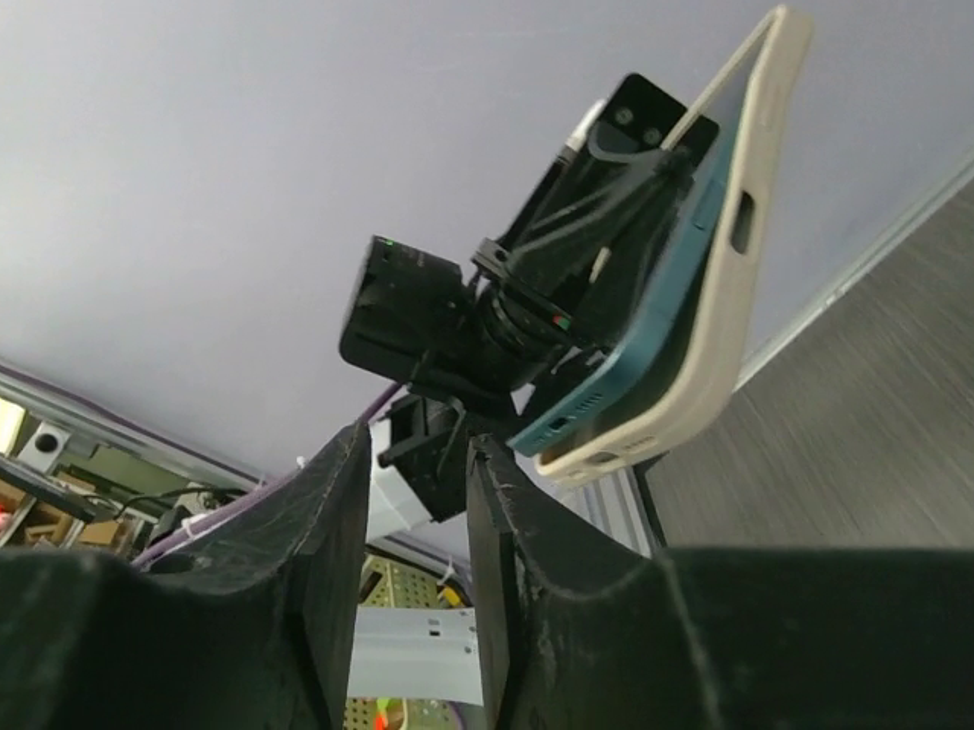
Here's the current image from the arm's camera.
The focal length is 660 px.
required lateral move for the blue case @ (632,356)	right
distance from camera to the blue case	15 cm
